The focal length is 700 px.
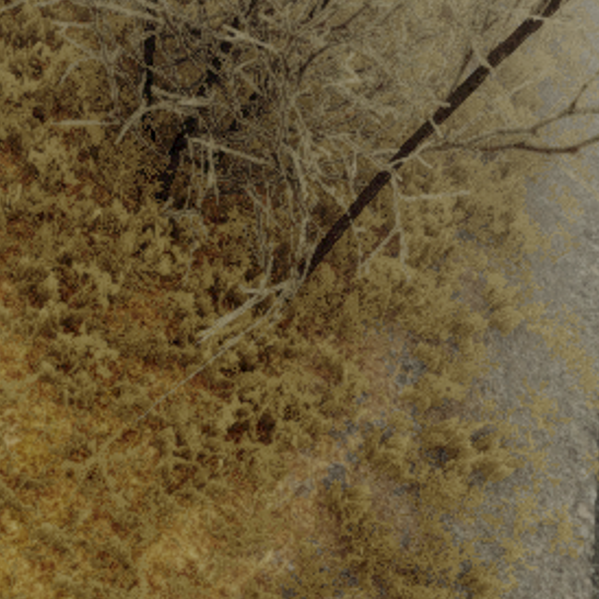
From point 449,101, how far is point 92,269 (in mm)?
3242

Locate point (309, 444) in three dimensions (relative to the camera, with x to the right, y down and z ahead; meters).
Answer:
(0.10, 1.40, 6.54)

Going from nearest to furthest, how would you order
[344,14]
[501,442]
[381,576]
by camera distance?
[381,576] → [501,442] → [344,14]

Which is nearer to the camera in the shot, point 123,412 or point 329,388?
point 123,412

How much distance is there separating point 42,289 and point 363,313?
10.4 feet

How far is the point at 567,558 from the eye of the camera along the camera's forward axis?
24.0 ft

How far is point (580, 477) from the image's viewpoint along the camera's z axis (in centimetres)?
802

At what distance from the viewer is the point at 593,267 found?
10345mm

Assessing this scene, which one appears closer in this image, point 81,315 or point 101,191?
point 81,315

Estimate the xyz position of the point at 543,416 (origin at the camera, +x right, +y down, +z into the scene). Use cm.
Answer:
(295, 144, 827)

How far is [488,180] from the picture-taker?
31.0 feet

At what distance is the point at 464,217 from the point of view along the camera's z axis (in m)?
9.42

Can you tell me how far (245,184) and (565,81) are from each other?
8772mm

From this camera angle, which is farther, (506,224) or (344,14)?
(344,14)

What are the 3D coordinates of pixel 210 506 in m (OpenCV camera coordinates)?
(-0.73, 1.73, 5.70)

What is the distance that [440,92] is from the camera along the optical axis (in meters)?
10.3

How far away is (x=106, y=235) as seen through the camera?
636cm

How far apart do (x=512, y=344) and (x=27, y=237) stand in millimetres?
5716

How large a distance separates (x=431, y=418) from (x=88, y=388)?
353 cm

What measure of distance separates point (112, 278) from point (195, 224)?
1288 mm

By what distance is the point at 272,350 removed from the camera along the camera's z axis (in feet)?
23.1

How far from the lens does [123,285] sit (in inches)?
258

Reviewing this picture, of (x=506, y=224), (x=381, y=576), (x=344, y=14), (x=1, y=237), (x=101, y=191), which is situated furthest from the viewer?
(x=344, y=14)
